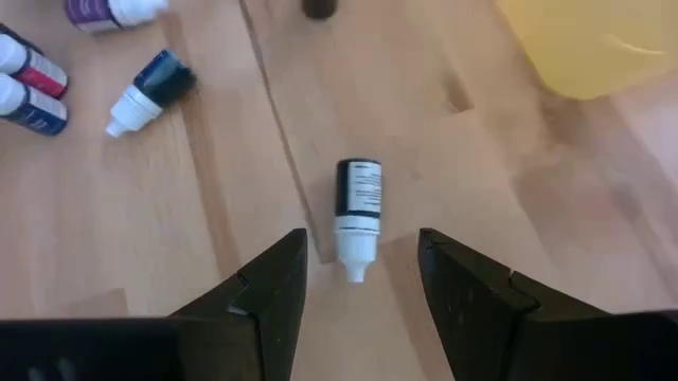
By how much should the gripper move forward to bring its tips level with the small whitish food coloring bottle at pixel (29, 109)?
6.4 centimeters

Tell me the end-effector-frame translation to the small white-capped bottle at pixel (358, 170).
0.2 centimeters to the left, 1.5 centimeters up, 3.2 centimeters forward

Which way is the small whitish food coloring bottle at pixel (29, 109), left or right of the gripper jaws?
left

Operator check: the white cap at pixel (135, 110) left or right of TCP?
left

